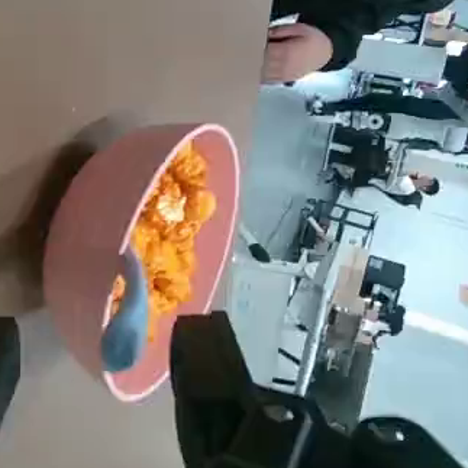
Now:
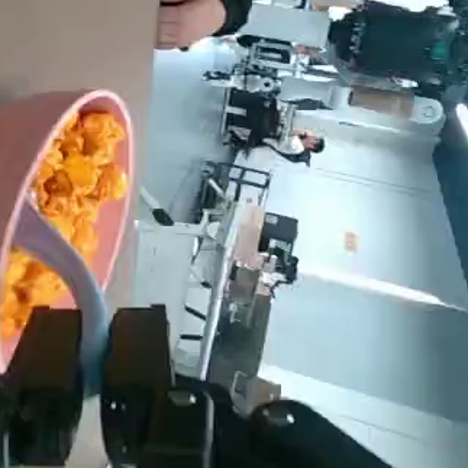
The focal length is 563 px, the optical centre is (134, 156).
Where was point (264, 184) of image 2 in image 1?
[369, 226]
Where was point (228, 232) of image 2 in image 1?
[327, 274]
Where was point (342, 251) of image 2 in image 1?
[457, 304]
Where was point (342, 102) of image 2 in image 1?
[459, 142]
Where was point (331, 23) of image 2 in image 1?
[448, 59]
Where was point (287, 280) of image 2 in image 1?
[392, 330]
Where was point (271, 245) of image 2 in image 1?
[375, 291]
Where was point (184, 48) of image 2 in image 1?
[289, 83]
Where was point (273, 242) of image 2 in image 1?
[377, 288]
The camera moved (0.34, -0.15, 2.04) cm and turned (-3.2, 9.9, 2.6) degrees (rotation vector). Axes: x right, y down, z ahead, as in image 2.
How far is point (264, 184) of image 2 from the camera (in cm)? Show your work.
In image 1: (369, 226)
Lens distortion: small
With the camera's turn undone = (369, 226) rotated by (3.2, -9.9, -2.6) degrees = (263, 183)
Shift in x = 263 − 264 = -1 px, too small to triangulate
Depth by eye ≈ 669.1 cm
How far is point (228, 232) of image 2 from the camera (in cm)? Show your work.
In image 1: (327, 274)
Lens distortion: small
With the camera's turn undone = (327, 274) rotated by (3.2, -9.9, -2.6) degrees = (226, 231)
Shift in x = 226 − 228 = -2 px, too small to triangulate
Depth by eye ≈ 232.7 cm
